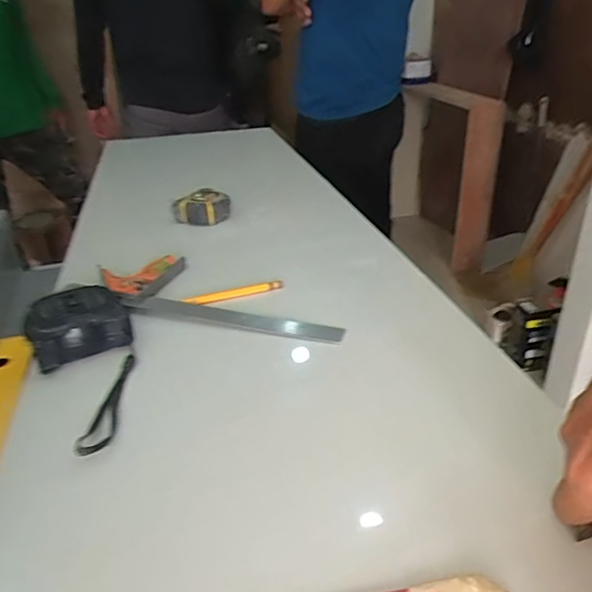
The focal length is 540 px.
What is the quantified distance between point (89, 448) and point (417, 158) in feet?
8.72

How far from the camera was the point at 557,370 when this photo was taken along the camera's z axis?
62.36 inches

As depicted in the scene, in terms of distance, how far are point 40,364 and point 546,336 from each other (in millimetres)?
1581

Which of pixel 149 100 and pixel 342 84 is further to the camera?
pixel 149 100

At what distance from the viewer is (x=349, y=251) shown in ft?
2.10

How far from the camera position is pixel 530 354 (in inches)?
69.12

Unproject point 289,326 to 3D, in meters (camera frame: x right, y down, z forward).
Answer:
(-0.006, 0.028, 0.503)

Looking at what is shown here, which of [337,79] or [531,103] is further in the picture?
[531,103]

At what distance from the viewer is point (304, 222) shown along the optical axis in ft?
2.35

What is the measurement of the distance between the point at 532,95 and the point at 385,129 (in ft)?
2.87

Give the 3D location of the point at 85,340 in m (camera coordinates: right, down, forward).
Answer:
(-0.177, 0.038, 0.457)

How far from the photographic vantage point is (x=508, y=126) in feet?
7.03

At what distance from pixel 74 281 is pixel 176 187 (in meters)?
0.59

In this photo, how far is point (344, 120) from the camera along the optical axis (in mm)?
1395

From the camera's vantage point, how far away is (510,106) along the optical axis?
6.911ft

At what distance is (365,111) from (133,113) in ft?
2.32

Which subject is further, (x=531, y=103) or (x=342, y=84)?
(x=531, y=103)

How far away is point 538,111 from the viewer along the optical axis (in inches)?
80.26

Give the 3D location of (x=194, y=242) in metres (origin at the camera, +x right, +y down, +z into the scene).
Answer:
(-0.135, -0.072, 0.723)

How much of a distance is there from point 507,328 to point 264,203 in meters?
1.20

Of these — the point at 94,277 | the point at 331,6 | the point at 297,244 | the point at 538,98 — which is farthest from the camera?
the point at 538,98

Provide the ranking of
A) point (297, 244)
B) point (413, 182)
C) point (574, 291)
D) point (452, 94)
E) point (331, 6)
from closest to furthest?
point (297, 244) → point (331, 6) → point (574, 291) → point (452, 94) → point (413, 182)

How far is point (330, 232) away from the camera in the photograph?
67.5 cm
